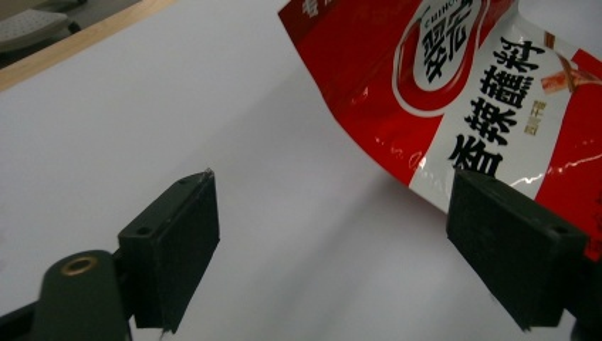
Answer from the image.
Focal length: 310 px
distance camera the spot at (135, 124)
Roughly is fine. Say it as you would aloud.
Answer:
Twenty-five centimetres.
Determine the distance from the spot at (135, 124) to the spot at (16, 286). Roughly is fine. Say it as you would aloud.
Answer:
Thirteen centimetres.
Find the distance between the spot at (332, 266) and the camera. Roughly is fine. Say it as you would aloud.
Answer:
Seventeen centimetres.
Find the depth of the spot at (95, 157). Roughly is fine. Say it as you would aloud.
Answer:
Twenty-three centimetres.
